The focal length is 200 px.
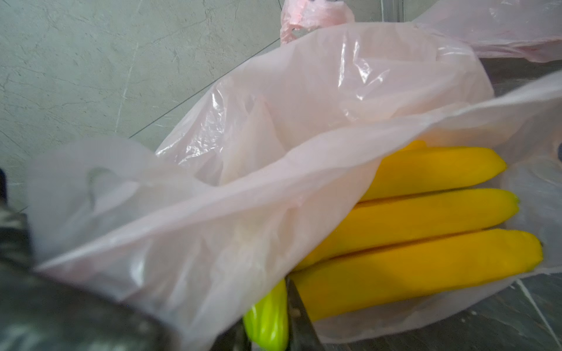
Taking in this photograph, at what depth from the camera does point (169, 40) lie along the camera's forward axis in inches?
14.24

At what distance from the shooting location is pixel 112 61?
0.342 meters

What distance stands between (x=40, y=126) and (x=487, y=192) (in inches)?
22.74

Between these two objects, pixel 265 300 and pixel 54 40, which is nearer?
pixel 265 300

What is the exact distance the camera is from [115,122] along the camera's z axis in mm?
378

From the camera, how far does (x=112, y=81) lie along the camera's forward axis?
35.3 centimetres

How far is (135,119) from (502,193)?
50.1 cm

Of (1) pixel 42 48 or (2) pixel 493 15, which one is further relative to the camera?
(1) pixel 42 48

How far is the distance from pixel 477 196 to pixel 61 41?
1.751 ft

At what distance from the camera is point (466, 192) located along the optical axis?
0.117 m

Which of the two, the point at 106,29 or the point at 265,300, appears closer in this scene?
the point at 265,300

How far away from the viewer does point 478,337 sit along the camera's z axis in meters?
0.141

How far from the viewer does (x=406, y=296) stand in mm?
99

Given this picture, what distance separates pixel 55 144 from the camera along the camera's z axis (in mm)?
355

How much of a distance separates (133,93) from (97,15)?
0.370 feet

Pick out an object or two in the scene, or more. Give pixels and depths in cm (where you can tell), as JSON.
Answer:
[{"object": "pink plastic bag", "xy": [274, 137]}, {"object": "banana", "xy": [426, 218]}, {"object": "green stem", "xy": [269, 319], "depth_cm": 5.9}]

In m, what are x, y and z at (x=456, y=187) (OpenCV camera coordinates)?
(0.111, 0.007, 0.117)

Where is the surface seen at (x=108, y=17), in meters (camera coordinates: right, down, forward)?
(-0.264, -0.240, 0.320)
